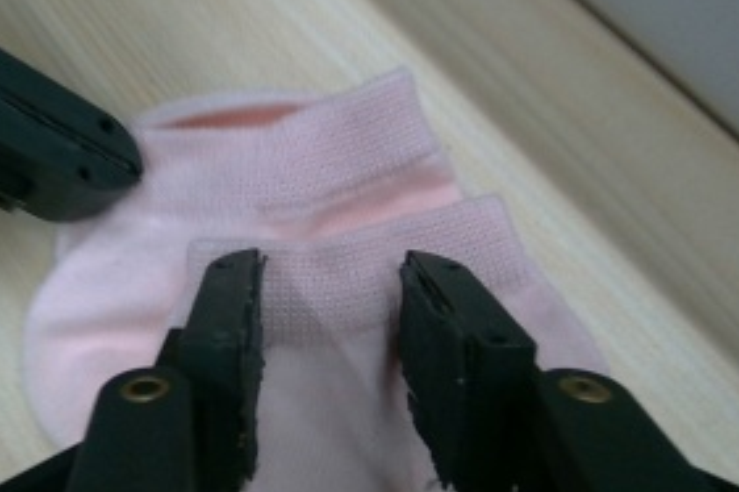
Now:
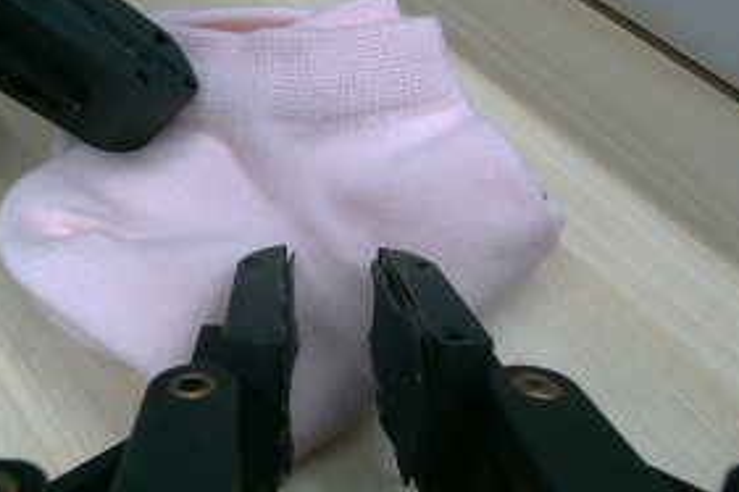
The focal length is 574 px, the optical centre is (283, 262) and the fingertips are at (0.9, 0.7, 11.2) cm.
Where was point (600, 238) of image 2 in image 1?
[607, 333]
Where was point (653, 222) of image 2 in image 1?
[664, 318]
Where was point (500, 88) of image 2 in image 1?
[524, 153]
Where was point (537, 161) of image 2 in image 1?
[550, 243]
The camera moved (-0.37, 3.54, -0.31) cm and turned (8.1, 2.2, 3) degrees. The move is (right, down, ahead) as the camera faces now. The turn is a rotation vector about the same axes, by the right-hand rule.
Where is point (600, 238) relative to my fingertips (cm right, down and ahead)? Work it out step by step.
In image 1: (607, 333)
Lens distortion: small
With the camera's turn undone = (607, 333) rotated by (-8.1, -2.2, -3) degrees = (592, 398)
Disparity in y = 398 - 238 = 160 px
Pixels from centre = 398 - 262 = 136 px
Depth = (focal length * move down - pixels from centre * move ahead) / disparity = (574 * 3.54 - 136 * (-0.31)) / 160 = (2031.96 - (-42.16)) / 160 = 2074.12 / 160 = 13.0 cm
Right of the camera = (x - centre x) * depth / focal length = (600 - 283) * 13.0 / 574 = 7.2 cm
Down from the camera = (y - centre y) * depth / focal length = (238 - 262) * 13.0 / 574 = -0.5 cm
Offset = (right, down, depth) - fingertips = (7.2, -0.5, 13.0) - (0.9, 0.7, 11.2) = (6.3, -1.2, 1.8) cm
Is that point where the fingertips would close? no
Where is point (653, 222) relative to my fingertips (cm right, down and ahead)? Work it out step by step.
In image 1: (664, 318)
Lens distortion: small
With the camera's turn undone = (664, 318) rotated by (-8.1, -2.2, -3) degrees = (645, 380)
Disparity in y = 380 - 222 = 158 px
Pixels from centre = 380 - 262 = 118 px
Depth = (focal length * move down - pixels from centre * move ahead) / disparity = (574 * 3.54 - 118 * (-0.31)) / 158 = (2031.96 - (-36.58)) / 158 = 2068.54 / 158 = 13.1 cm
Right of the camera = (x - centre x) * depth / focal length = (653 - 283) * 13.1 / 574 = 8.4 cm
Down from the camera = (y - centre y) * depth / focal length = (222 - 262) * 13.1 / 574 = -0.9 cm
Offset = (right, down, depth) - fingertips = (8.4, -0.9, 13.1) - (0.9, 0.7, 11.2) = (7.5, -1.6, 1.9) cm
Is that point where the fingertips would close? no
